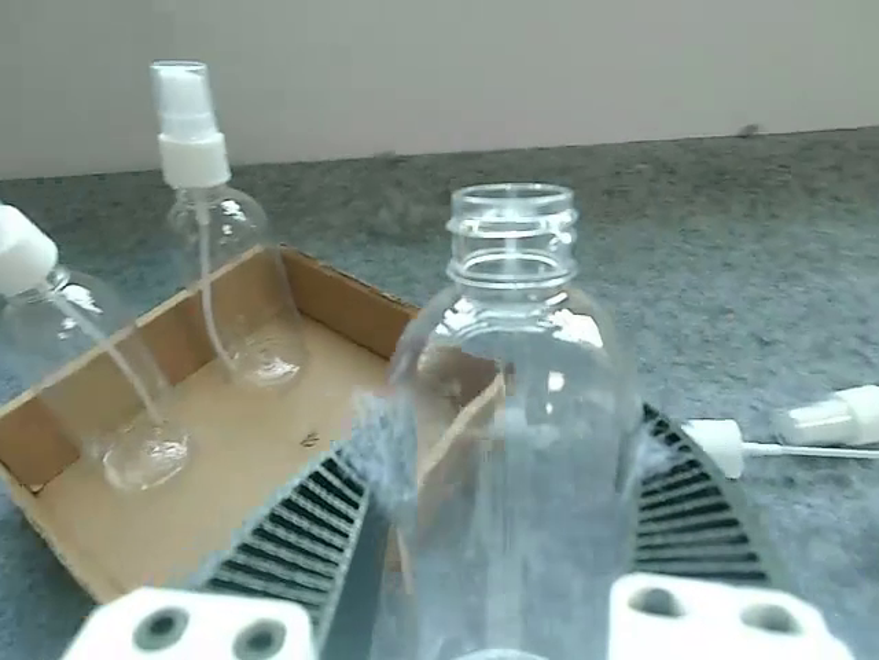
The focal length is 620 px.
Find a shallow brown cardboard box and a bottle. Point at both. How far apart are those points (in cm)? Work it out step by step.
Shallow brown cardboard box: pixel (120, 542), depth ≈ 24.1 cm
Bottle: pixel (221, 226), depth ≈ 24.2 cm
Offset in the image plane ≈ 12.9 cm
Depth offset = 24.2 - 24.1 = 0.1 cm
Straight-line distance = √(offset in the image plane² + depth offset²) = √(12.9² + 0.1²) = 12.9 cm
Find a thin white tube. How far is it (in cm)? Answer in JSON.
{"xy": [59, 301], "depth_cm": 20.4}
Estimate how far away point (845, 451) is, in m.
0.249
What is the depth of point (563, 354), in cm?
10.9
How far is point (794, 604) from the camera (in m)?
0.074
